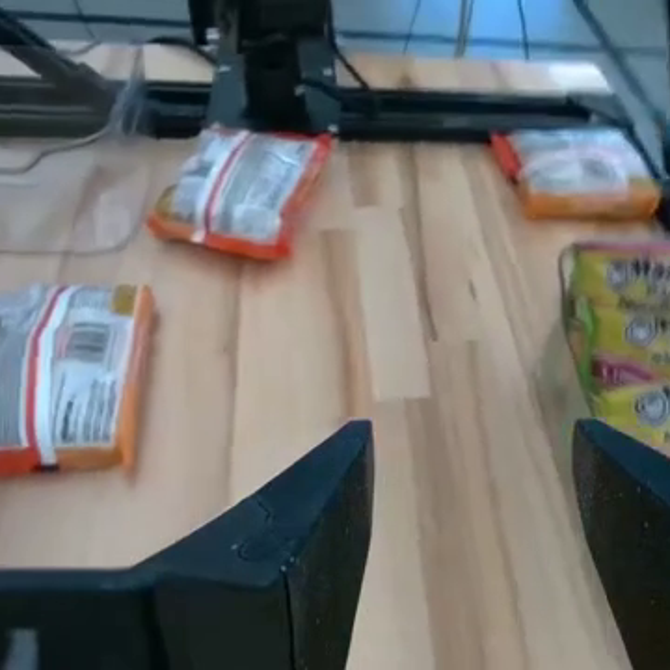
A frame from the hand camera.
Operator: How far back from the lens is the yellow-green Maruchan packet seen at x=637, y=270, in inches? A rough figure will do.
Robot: 15 inches.
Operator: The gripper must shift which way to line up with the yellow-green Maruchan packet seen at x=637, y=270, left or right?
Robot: Right.
